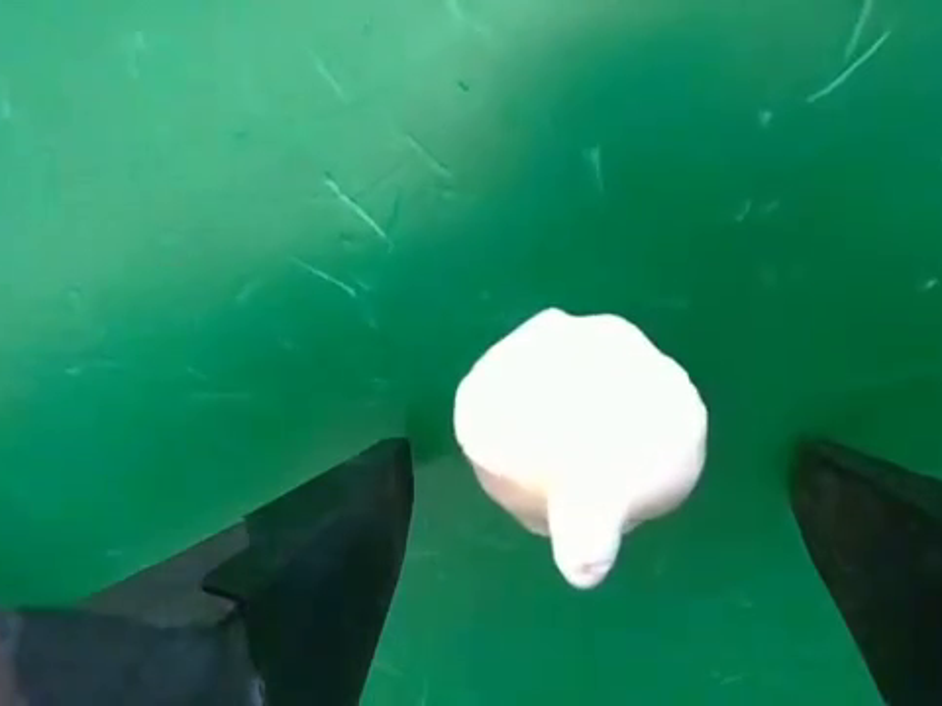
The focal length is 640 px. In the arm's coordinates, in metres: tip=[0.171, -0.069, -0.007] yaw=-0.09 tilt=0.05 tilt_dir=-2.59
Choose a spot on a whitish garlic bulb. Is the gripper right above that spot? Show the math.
Whitish garlic bulb: at (581, 436)
Spot straight below the gripper: (594, 456)
Error right in the image ~ -0.004 m
Error up in the image ~ 0.018 m
Image right, in the arm's axes = (cos(yaw), sin(yaw)) = (cos(-0.09), sin(-0.09)) = (0.996, -0.090)
Image up, in the arm's axes = (-sin(yaw), cos(yaw)) = (0.090, 0.996)
Move = error right * image right + error up * image up = -0.004 * (0.996, -0.090) + 0.018 * (0.090, 0.996) = (-0.002, 0.018) m
Target = tip + move = (0.171, -0.069) + (-0.002, 0.018) = (0.169, -0.051) m
Length of the move = sqrt((-0.002)**2 + 0.018**2) = 0.018 m
Lined up (within 0.02 m)? 0.018 < 0.02, so yes
